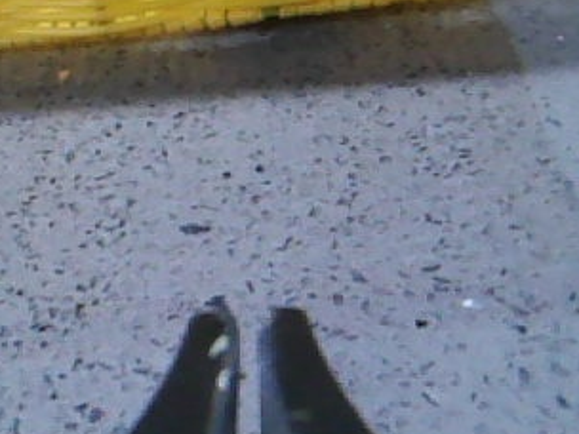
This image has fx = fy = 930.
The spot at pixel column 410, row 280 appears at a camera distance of 0.185 m.
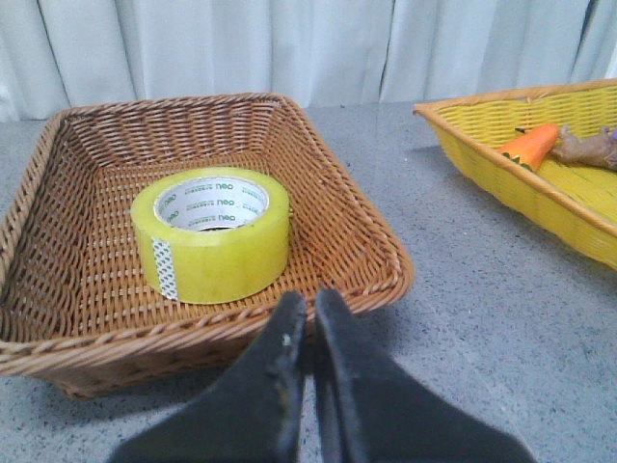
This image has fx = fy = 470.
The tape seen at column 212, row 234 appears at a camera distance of 0.306 m.
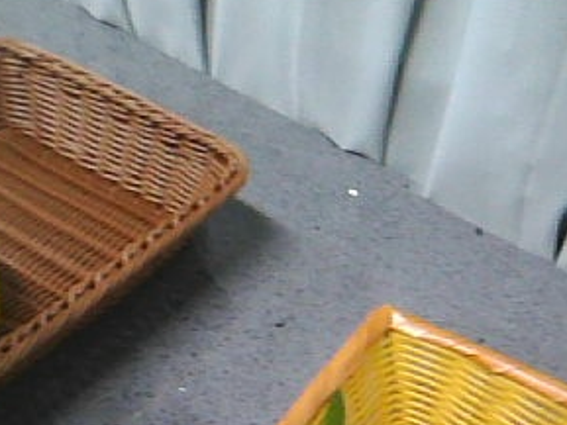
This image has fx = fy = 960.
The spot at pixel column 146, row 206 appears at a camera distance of 0.687 m.
